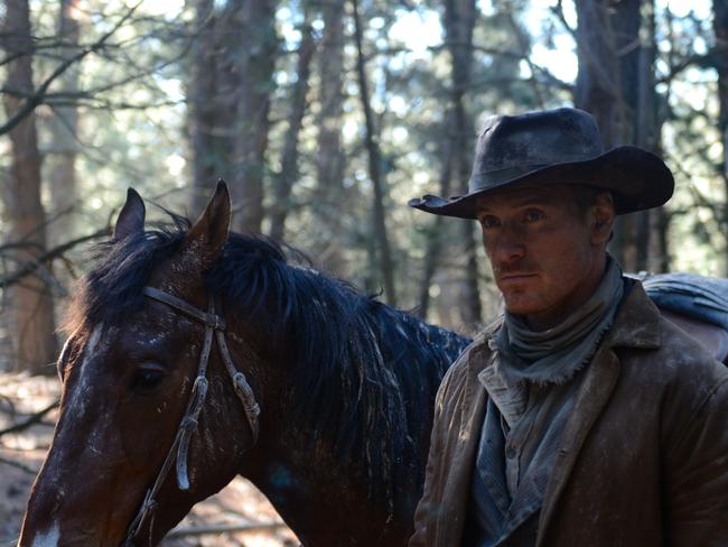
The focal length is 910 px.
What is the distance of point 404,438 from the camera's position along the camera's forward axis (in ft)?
11.7

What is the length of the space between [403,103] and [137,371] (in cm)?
1844

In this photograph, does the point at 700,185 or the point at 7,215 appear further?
the point at 700,185

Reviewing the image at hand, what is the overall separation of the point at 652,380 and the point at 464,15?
16.1 metres

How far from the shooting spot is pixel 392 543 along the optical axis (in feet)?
11.6

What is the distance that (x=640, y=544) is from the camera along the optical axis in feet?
6.93

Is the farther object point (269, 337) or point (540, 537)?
point (269, 337)

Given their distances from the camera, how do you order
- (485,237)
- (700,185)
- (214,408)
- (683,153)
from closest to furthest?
(485,237) → (214,408) → (683,153) → (700,185)

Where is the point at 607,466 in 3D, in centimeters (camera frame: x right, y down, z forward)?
(57, 45, 213)

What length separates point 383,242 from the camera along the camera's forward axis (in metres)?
12.5

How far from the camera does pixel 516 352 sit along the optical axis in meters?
2.53

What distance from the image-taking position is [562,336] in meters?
2.37

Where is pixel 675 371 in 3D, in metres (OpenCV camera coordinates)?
(0.74, 0.23, 2.16)

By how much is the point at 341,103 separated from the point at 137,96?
20.2 feet

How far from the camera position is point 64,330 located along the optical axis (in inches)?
132

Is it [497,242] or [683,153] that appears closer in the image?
[497,242]

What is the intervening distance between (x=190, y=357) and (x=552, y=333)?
1.38m

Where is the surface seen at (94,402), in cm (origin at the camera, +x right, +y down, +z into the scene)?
(-88, 42, 296)

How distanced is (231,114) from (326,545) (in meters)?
12.4

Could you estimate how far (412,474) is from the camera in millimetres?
3562

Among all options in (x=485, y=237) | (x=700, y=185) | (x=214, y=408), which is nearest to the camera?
(x=485, y=237)

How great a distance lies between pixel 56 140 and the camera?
2172 cm

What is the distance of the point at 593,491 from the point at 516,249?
67cm
